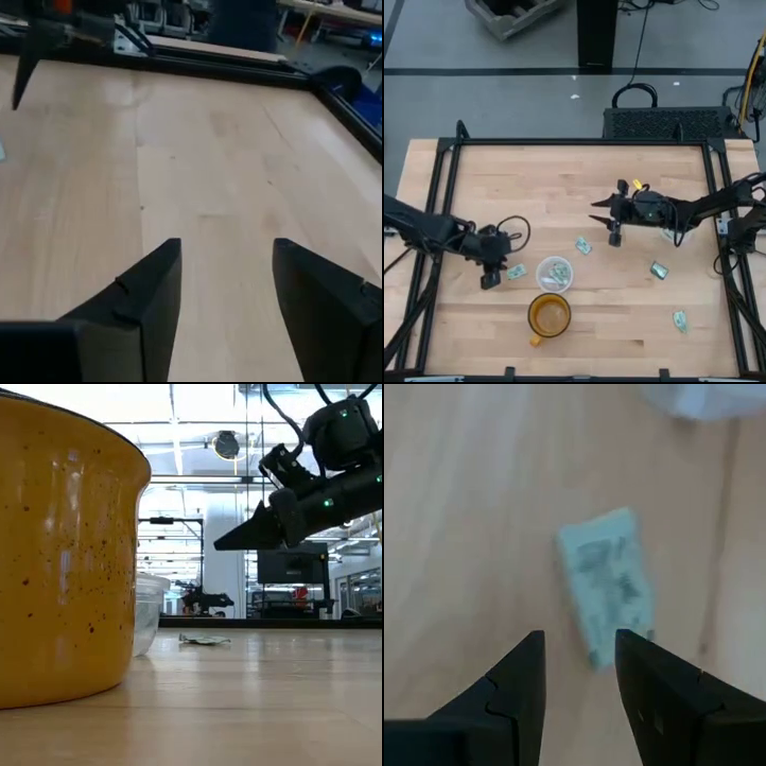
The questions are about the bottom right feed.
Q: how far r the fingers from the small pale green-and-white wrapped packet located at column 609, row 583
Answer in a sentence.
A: Measured at the fingertips, my distance to the small pale green-and-white wrapped packet located at column 609, row 583 is 43 millimeters.
